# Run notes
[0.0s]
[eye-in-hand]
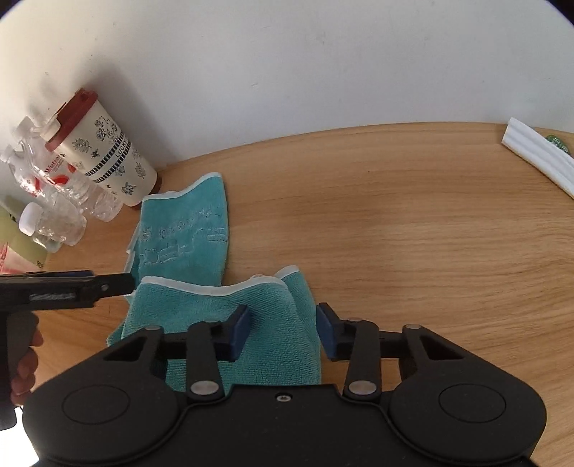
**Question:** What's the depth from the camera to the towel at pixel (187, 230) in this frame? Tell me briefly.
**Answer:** 26.2 cm.

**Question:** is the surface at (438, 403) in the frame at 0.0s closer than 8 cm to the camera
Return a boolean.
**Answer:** True

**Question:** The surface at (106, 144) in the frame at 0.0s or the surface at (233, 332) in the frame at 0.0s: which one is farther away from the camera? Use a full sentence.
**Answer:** The surface at (106, 144) in the frame at 0.0s is the farther one.

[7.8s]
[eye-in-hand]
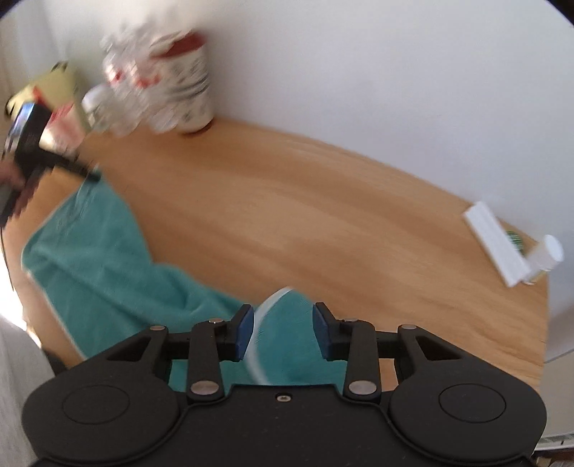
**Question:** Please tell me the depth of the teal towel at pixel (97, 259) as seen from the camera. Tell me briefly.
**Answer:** Roughly 28.3 cm.

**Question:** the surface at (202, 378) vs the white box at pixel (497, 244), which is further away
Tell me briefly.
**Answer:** The white box at pixel (497, 244), it's more distant.

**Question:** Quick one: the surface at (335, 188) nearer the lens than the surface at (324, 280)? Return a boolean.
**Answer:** False

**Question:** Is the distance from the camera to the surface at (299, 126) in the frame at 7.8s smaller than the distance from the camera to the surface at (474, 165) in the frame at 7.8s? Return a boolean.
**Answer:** False

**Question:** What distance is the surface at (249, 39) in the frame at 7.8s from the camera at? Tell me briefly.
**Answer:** It's about 30.4 cm away.

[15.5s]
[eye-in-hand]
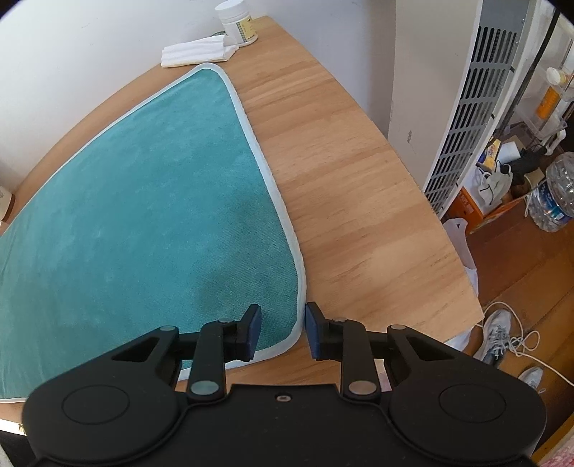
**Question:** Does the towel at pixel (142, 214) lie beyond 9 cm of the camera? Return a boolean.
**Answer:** True

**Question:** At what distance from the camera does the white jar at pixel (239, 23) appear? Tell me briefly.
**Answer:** Approximately 25.5 cm.

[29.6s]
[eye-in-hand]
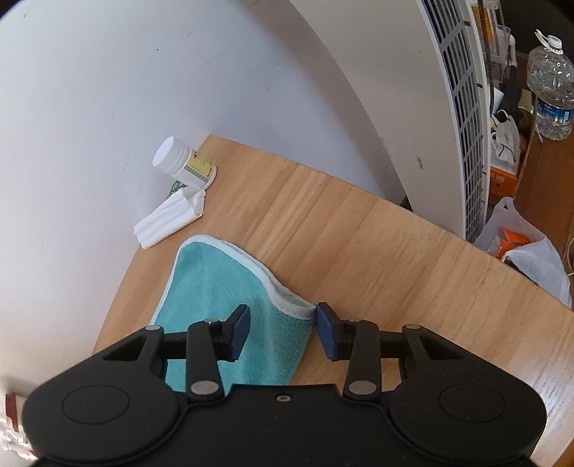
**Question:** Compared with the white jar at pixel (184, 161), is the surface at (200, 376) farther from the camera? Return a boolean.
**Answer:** False

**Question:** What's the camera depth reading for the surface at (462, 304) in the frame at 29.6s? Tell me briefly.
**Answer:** 12.0 cm.

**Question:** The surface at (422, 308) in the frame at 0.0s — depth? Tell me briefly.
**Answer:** About 18.5 cm.

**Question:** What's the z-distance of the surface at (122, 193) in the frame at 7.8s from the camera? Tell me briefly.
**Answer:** 36.6 cm from the camera.

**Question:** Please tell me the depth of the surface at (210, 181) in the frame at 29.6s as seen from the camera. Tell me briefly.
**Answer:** It's roughly 30.6 cm from the lens.

